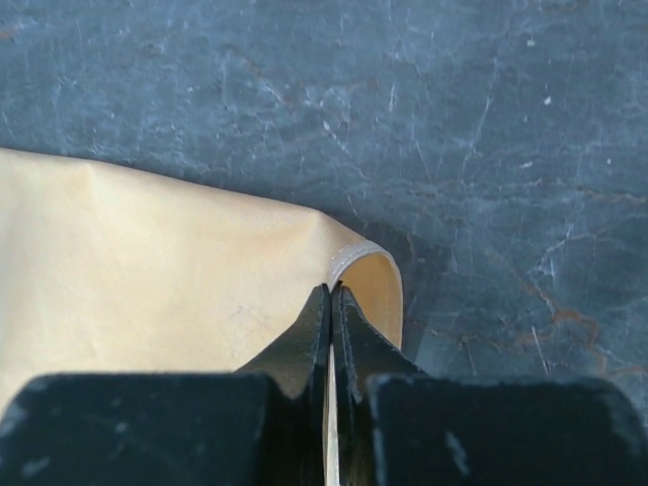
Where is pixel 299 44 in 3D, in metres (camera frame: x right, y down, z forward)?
(-0.012, -0.100, 0.221)

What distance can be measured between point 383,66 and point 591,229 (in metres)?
0.115

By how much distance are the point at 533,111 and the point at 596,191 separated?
0.135ft

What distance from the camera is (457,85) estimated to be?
0.623 feet

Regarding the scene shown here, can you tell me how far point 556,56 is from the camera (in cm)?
17.6

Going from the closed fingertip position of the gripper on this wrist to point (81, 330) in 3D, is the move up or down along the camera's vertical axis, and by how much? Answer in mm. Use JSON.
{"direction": "down", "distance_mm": 35}

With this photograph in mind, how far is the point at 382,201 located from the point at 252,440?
0.173 meters

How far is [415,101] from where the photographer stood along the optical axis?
7.73 inches

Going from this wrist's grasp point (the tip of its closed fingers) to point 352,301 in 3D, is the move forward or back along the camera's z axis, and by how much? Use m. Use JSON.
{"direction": "back", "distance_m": 0.024}

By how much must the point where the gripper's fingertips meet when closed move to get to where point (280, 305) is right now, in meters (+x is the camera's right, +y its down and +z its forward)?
(-0.024, 0.013, 0.064)

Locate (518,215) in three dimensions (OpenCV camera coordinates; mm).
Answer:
(80, -11, 177)

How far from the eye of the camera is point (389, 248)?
197 millimetres

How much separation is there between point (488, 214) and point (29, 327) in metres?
0.281

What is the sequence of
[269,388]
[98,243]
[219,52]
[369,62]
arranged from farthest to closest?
[98,243] → [219,52] → [369,62] → [269,388]

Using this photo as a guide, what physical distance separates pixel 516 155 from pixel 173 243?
0.176 m

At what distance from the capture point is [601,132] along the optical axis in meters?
0.168

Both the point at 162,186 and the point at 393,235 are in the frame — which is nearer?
the point at 393,235

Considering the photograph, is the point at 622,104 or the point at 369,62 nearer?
the point at 622,104

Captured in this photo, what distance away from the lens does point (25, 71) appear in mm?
297

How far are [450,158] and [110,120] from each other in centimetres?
20.1

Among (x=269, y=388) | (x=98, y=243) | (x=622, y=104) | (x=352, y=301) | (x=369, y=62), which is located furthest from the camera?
(x=98, y=243)

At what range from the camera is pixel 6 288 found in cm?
29.1

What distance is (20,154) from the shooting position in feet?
0.961

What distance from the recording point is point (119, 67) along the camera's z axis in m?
0.265

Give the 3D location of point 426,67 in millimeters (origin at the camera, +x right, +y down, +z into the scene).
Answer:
(46, -79, 195)

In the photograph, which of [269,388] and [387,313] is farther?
[387,313]

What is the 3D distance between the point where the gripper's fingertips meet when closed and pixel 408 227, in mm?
62
